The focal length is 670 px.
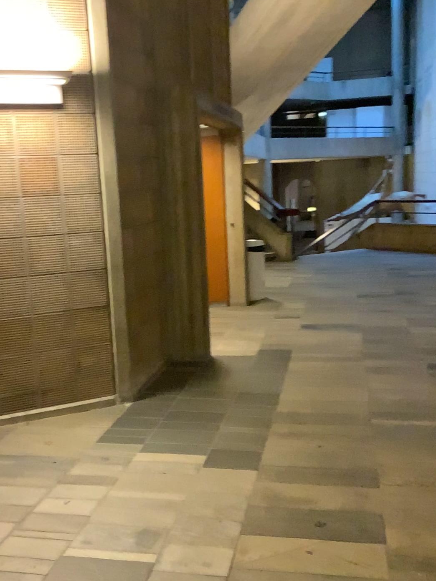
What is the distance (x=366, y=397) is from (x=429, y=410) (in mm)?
422

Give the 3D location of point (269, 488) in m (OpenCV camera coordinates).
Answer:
(0.25, 0.96, 3.25)

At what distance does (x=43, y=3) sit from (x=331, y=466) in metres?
3.19

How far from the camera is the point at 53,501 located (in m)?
3.19

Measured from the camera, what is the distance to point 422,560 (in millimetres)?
2609

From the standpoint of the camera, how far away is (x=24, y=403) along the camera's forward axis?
436cm

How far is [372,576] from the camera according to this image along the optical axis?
252 centimetres

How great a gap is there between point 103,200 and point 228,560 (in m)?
2.50

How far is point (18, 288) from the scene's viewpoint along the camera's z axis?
4.22m

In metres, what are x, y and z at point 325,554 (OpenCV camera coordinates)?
(0.43, 1.05, 2.67)

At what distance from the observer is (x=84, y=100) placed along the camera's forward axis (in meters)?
4.22

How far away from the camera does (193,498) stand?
125 inches

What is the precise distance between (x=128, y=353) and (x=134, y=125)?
5.43 feet

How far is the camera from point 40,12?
404cm

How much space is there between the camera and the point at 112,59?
4470 millimetres

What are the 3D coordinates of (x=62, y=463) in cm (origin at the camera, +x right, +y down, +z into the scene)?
(-85, 94, 362)
